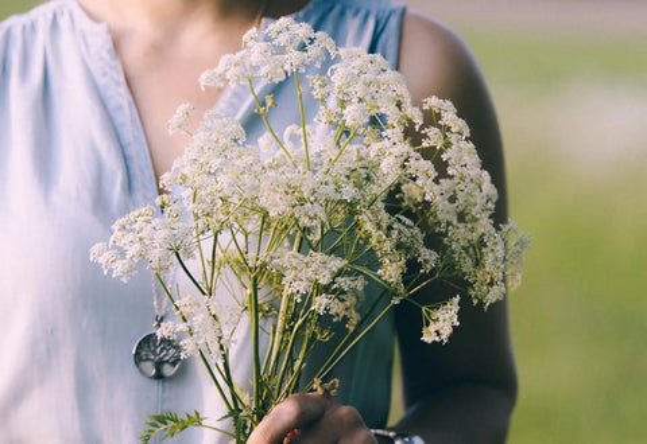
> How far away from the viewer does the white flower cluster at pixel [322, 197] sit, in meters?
0.840 m.
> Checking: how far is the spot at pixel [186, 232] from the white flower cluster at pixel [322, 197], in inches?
3.5 in.
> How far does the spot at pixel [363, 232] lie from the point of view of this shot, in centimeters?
87.3 cm.
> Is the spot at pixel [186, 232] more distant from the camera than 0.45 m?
Yep.
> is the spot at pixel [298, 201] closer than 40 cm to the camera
Nope.
